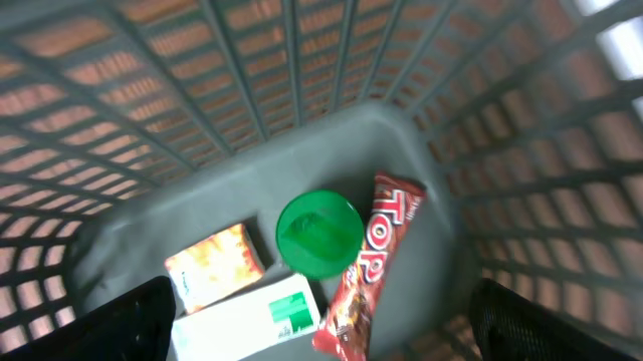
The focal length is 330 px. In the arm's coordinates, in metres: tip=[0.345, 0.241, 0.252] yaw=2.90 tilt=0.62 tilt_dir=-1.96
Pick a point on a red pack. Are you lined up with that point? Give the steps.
Red pack: pixel (343, 336)
Spot straight below the gripper: (300, 257)
Error right in the image ~ 0.044 m
Error up in the image ~ -0.077 m
Image right, in the arm's axes = (cos(yaw), sin(yaw)) = (cos(2.90), sin(2.90)) = (-0.971, 0.239)
Image up, in the arm's axes = (-sin(yaw), cos(yaw)) = (-0.239, -0.971)
Move = error right * image right + error up * image up = 0.044 * (-0.971, 0.239) + (-0.077) * (-0.239, -0.971) = (-0.024, 0.085) m
Goal = tip + move = (0.345, 0.241) + (-0.024, 0.085) = (0.321, 0.326) m
Length of the move = sqrt((-0.024)**2 + 0.085**2) = 0.088 m
Lined up (within 0.02 m)? 0.088 >= 0.02, so no
